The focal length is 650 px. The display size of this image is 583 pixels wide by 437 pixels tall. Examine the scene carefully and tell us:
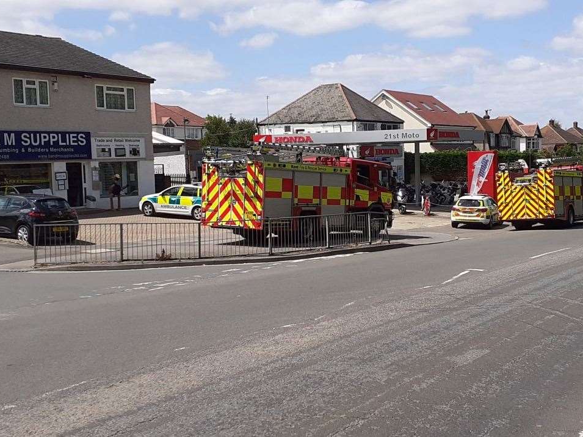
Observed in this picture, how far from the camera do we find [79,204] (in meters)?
30.2

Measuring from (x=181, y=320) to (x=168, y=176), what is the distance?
96.1ft

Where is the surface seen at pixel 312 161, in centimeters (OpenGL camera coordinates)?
(74, 203, -2319)

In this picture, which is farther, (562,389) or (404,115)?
(404,115)

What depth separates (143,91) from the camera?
3265 cm

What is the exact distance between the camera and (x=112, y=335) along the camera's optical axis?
27.2 ft

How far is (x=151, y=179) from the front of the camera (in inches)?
1311

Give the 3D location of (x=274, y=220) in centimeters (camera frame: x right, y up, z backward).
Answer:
(-46, -4, -1772)

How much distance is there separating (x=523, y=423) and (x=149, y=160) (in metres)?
29.5

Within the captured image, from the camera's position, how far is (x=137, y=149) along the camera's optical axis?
106 ft

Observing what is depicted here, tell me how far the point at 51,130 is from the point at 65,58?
4111 millimetres

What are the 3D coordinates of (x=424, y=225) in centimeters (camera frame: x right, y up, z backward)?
(618, -33, -3025)

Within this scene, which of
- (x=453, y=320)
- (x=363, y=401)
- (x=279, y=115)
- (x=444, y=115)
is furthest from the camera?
(x=444, y=115)

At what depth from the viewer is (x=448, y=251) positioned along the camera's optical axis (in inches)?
725

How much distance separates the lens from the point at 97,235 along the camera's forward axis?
18.6 m

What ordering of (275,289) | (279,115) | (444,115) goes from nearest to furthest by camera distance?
(275,289) < (279,115) < (444,115)

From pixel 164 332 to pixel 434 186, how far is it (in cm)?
3758

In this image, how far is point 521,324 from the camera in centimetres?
876

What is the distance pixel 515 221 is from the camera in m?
28.4

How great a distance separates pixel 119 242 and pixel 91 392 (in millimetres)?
12205

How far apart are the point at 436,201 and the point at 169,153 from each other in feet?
55.3

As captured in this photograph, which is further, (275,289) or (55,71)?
(55,71)

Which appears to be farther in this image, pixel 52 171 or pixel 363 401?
pixel 52 171
